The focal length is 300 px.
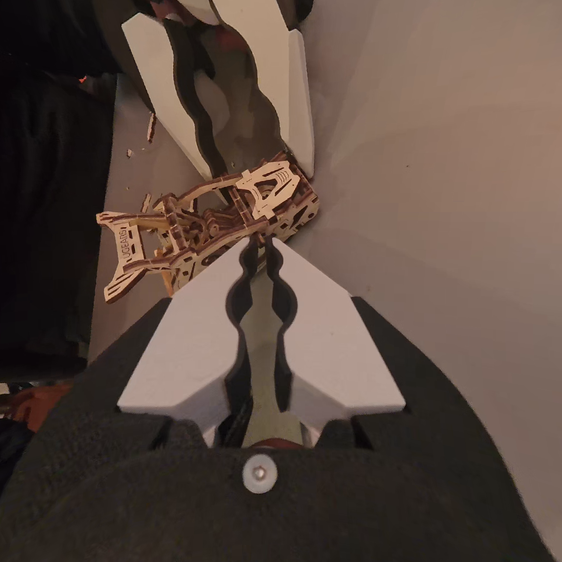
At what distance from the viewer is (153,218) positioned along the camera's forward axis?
0.153 metres

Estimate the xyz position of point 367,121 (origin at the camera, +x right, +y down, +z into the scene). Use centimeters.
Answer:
(4.3, -8.1, 15.0)

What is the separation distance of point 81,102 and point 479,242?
42.3 centimetres

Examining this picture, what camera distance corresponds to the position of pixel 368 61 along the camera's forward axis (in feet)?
0.510

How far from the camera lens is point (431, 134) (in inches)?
5.13

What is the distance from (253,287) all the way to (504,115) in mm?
136

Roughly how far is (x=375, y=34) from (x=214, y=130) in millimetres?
130

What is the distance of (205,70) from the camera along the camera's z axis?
0.601 ft

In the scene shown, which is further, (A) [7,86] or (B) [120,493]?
(A) [7,86]

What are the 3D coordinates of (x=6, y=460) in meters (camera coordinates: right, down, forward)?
(-0.216, 0.139, 0.226)

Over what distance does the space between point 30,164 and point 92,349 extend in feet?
0.617

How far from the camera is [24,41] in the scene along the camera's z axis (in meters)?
0.272

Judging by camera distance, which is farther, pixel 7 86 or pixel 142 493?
pixel 7 86

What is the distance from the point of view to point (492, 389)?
10.5 cm

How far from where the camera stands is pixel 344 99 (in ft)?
0.525

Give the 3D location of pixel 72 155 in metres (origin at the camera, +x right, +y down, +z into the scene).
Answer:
(-0.229, -0.138, 0.305)

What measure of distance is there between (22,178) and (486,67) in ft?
1.172

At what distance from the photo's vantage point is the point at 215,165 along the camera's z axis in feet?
0.545

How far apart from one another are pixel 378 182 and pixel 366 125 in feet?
0.111

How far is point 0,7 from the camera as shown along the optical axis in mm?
244
